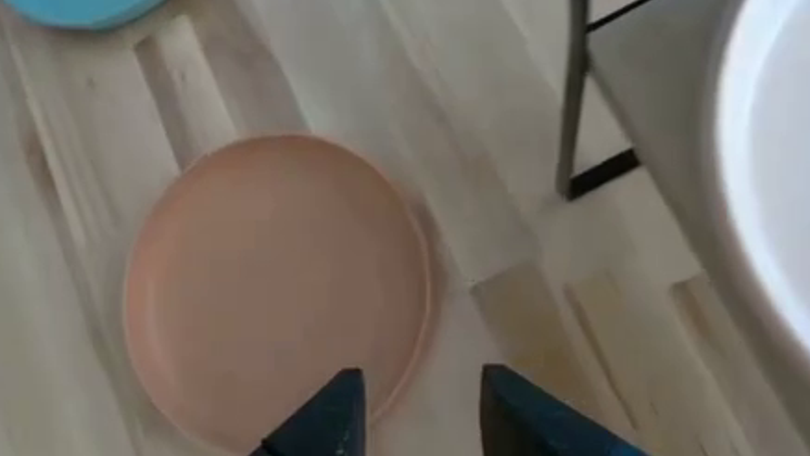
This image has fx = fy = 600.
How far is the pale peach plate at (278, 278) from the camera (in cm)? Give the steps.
True size ≈ 19.4 cm
Edge pixels: (124, 326), (429, 248)
Apparent size = √((429 - 124)² + (326 - 248)²) = 315 px
Depth = focal length · true size / apparent size = 600 · 19.4 / 315 = 37.0 cm
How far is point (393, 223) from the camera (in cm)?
34.7
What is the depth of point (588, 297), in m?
0.319
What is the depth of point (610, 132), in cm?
32.6
